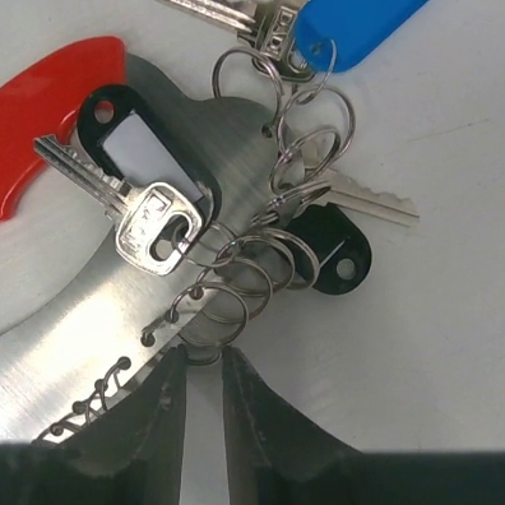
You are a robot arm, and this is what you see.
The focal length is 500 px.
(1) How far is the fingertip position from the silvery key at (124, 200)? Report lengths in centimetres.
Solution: I estimate 5.2 centimetres.
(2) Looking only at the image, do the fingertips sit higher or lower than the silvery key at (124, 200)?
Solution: The fingertips are lower in the image.
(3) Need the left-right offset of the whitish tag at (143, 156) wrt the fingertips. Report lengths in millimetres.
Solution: Estimate: 17 millimetres to the left.
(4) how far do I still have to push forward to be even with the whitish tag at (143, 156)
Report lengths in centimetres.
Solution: It's 3.9 centimetres.
